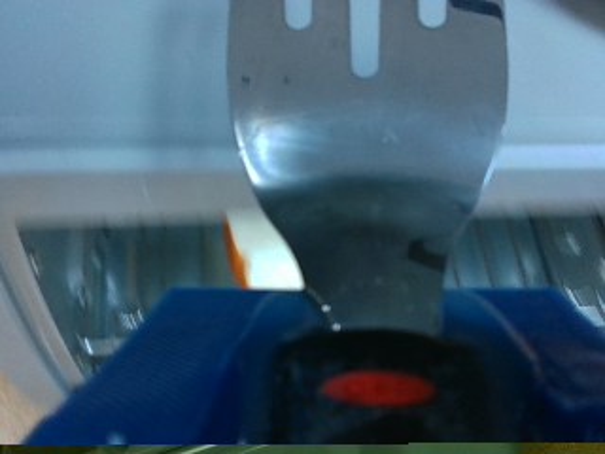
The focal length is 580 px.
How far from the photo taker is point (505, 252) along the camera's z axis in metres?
0.339

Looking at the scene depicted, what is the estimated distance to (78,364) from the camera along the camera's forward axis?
0.257 metres

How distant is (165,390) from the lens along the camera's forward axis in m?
0.074

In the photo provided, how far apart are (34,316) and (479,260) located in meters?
0.232

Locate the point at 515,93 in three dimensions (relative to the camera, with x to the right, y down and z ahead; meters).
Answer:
(0.069, -0.045, 0.197)

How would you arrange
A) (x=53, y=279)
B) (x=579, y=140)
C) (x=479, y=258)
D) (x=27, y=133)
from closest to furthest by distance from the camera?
(x=27, y=133) → (x=579, y=140) → (x=53, y=279) → (x=479, y=258)

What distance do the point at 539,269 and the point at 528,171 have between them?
0.159m

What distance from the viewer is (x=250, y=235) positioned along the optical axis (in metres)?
0.261

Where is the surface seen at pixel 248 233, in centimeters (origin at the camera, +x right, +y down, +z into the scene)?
(-2.9, 0.3, 26.2)

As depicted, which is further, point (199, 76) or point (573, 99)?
point (573, 99)

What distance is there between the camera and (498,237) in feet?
1.128

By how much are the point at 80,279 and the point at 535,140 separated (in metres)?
0.195

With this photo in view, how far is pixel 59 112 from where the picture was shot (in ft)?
0.551

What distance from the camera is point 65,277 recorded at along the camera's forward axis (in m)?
0.242

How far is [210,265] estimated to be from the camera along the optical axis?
27.8 centimetres

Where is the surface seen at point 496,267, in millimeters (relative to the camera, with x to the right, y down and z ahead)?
(105, 24, 332)

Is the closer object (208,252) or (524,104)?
(524,104)

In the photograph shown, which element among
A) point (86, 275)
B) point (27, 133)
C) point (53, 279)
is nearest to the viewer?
point (27, 133)

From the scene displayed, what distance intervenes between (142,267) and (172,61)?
125 mm

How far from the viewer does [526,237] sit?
34.7 centimetres

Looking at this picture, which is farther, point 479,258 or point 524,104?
point 479,258

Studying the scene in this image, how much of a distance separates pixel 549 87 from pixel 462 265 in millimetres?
147
